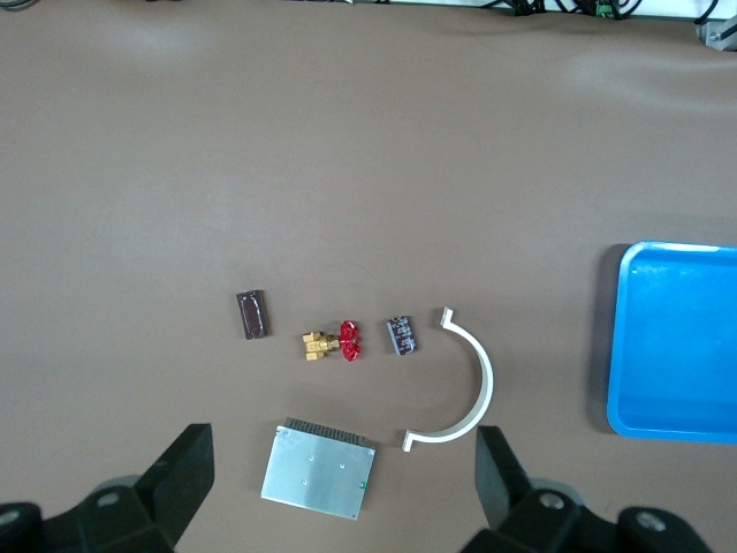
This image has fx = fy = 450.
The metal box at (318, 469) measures 0.129 m across.
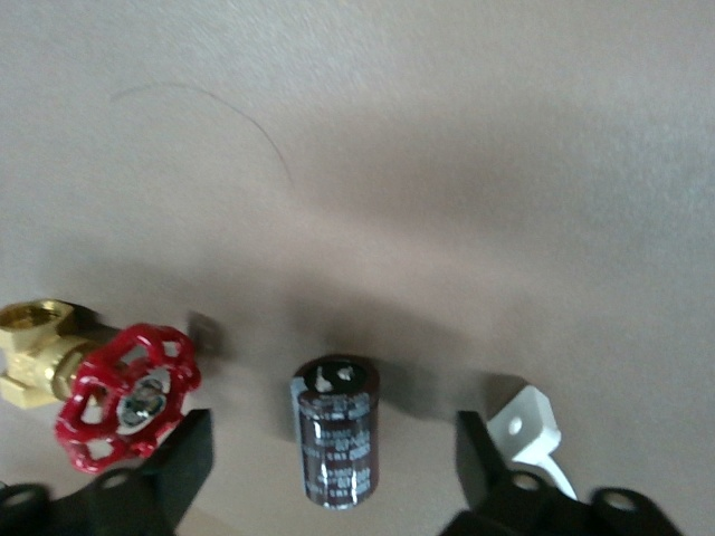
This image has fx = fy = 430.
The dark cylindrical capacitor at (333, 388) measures 0.027 m across.
